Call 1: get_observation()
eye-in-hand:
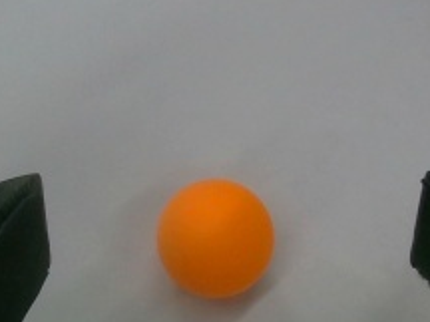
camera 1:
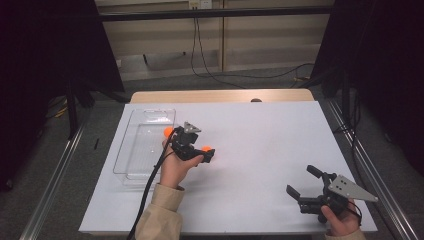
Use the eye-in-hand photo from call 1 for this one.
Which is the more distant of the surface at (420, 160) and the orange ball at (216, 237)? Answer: the surface at (420, 160)
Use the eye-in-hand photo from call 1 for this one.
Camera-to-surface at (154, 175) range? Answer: 7.2 inches
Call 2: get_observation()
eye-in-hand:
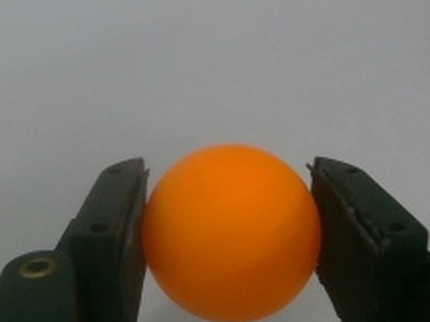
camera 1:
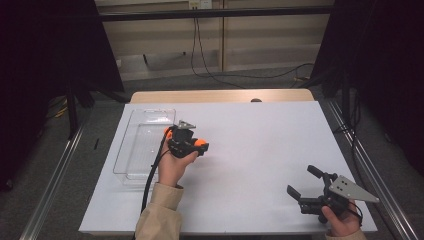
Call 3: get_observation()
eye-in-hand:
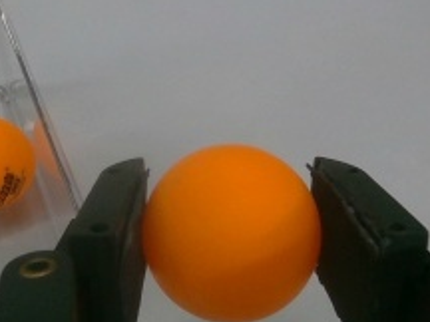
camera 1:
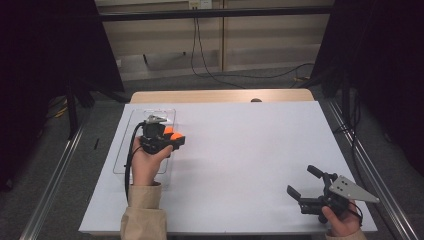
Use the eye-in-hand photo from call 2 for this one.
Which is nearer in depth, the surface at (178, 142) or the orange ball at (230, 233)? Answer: the orange ball at (230, 233)
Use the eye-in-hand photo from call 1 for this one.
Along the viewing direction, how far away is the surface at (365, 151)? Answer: 7.8 inches
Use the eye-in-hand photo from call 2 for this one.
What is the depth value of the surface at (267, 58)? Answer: 9.2 inches
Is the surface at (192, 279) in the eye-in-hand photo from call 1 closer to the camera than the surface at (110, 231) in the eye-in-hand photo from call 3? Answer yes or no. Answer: no
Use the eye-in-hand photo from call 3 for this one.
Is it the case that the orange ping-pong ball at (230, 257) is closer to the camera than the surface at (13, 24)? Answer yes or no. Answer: yes
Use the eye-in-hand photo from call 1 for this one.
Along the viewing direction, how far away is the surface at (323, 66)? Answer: 8.8 inches
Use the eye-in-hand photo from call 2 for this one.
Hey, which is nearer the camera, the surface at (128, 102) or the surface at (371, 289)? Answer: the surface at (371, 289)
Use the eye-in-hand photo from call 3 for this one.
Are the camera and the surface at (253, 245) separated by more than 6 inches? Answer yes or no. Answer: no
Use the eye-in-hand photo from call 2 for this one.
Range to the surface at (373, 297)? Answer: 2.9 inches
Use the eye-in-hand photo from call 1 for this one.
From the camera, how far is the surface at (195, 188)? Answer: 5.7 inches
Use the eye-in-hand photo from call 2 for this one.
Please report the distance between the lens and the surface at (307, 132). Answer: 8.5 inches
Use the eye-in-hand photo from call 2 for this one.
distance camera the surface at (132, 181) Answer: 3.7 inches
